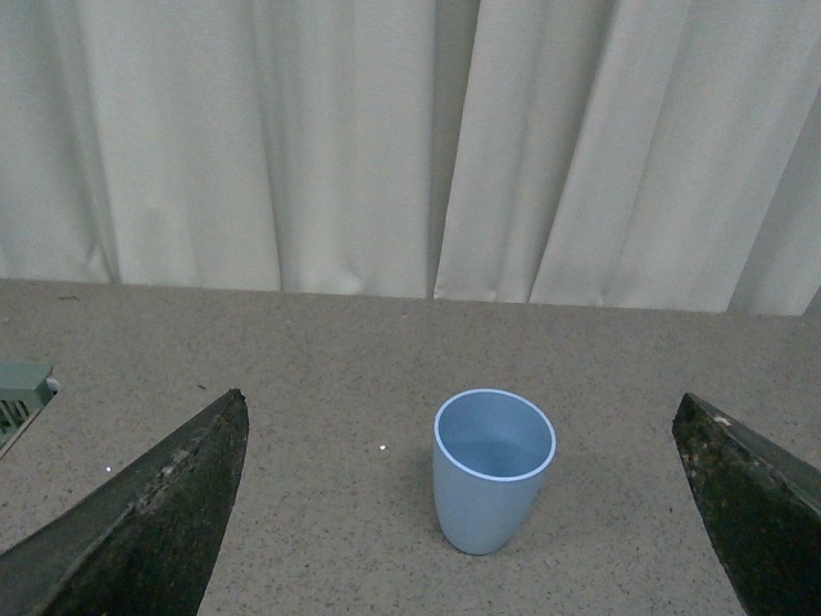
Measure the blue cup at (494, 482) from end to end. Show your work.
Real size ≈ 11.2 cm
Endpoints: (494, 390), (494, 549)
Apparent size = 549 − 390 = 159 px
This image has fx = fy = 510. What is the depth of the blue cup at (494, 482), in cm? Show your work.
Distance = focal length × real size ÷ apparent size = 510 × 11.2 ÷ 159 = 35.9 cm
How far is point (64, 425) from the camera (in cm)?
45.0
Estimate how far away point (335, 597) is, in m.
0.34
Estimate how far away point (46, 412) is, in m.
0.46
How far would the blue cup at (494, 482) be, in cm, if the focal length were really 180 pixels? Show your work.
Distance = focal length × real size ÷ apparent size = 180 × 11.2 ÷ 159 = 12.7 cm
